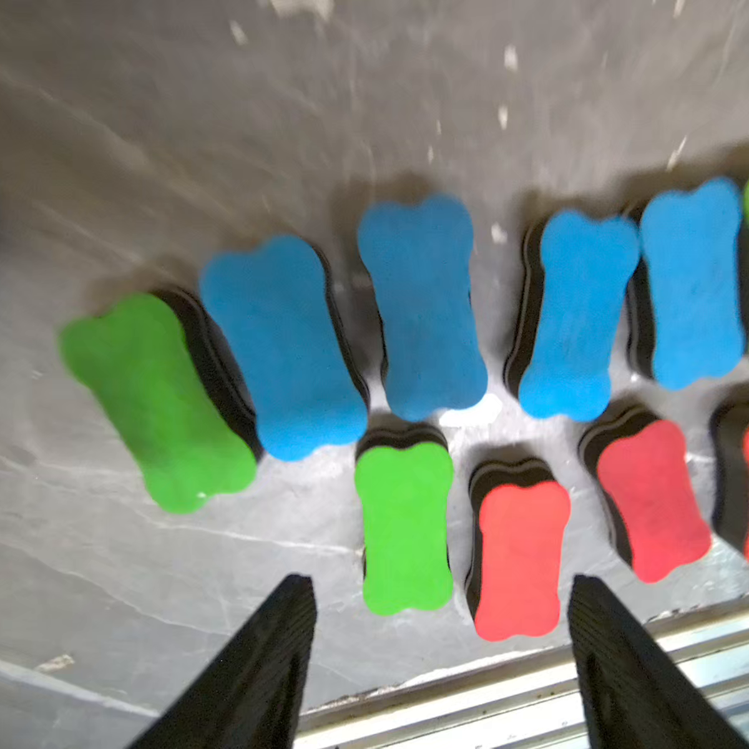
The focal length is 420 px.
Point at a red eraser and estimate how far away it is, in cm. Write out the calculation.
Position in the image: (633, 450)
Opposite edges: (621, 413), (675, 567)
Size in pixels = √((675 − 621)² + (567 − 413)²) = 163 px
Real size ≈ 7.1 cm
Depth = focal length × real size / size in pixels = 420 × 7.1 / 163 = 18.3 cm
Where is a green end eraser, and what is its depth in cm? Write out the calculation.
Position in the image: (404, 464)
Opposite edges: (401, 432), (413, 608)
Size in pixels = √((413 − 401)² + (608 − 432)²) = 176 px
Real size ≈ 7.1 cm
Depth = focal length × real size / size in pixels = 420 × 7.1 / 176 = 16.9 cm
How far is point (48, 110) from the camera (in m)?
0.134
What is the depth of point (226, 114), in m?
0.140
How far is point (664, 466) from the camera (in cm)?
17.6
